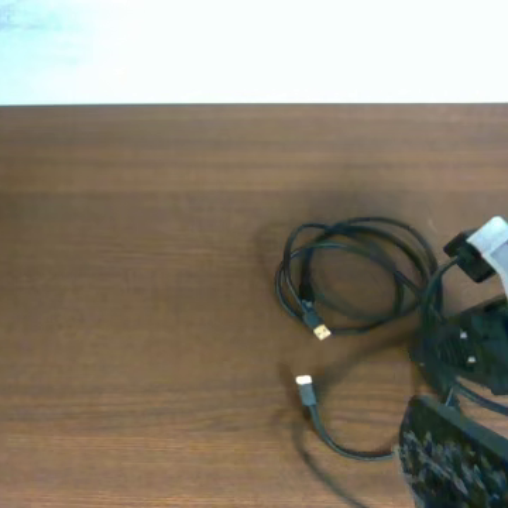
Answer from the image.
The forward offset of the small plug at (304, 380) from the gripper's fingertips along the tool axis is 0.266 m.
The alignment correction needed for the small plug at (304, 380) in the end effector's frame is 0.108 m to the right and 0.225 m down.
